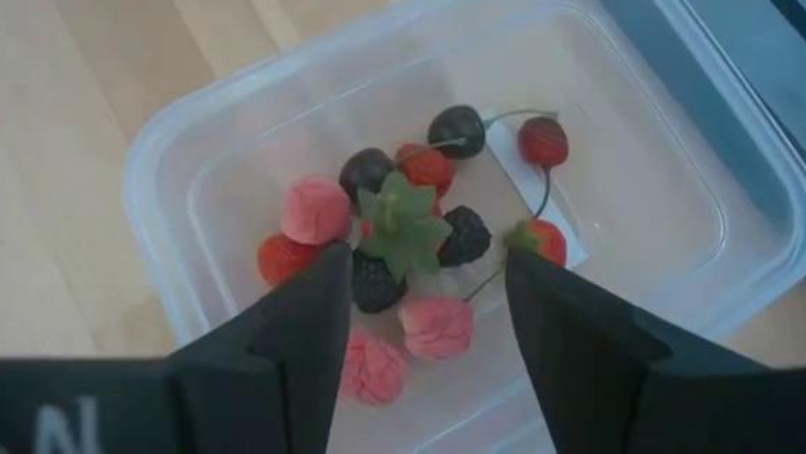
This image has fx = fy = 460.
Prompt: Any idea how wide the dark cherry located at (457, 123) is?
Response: Around 2.3 cm across.

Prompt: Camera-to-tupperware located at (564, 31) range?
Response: Its depth is about 22.8 cm.

